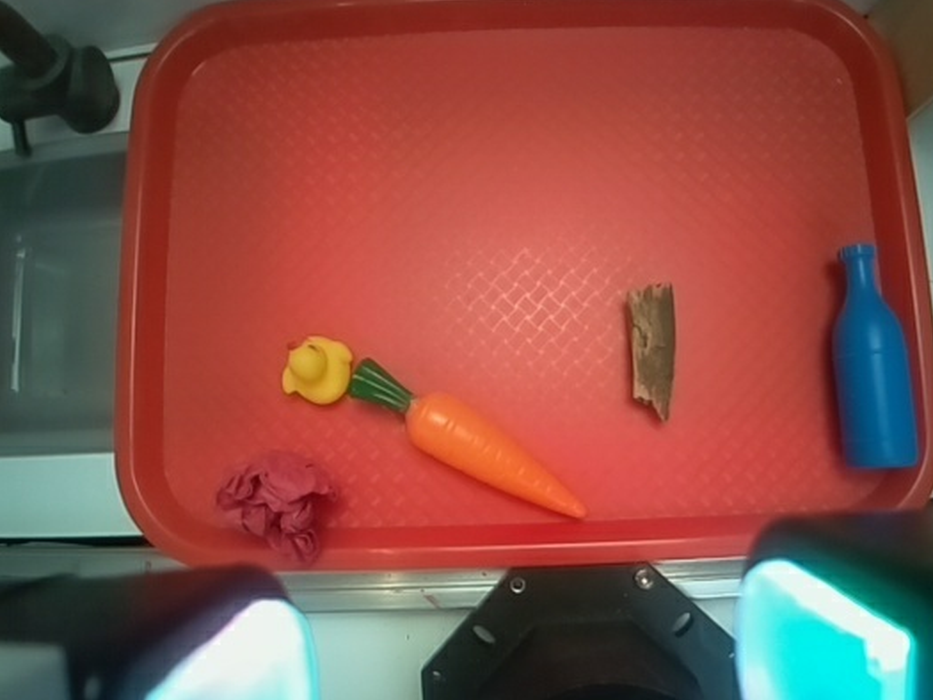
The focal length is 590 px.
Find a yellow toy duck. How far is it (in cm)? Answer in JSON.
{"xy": [318, 370], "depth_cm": 28.1}
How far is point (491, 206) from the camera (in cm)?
30.6
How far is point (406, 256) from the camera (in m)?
0.30
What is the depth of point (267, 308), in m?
0.30
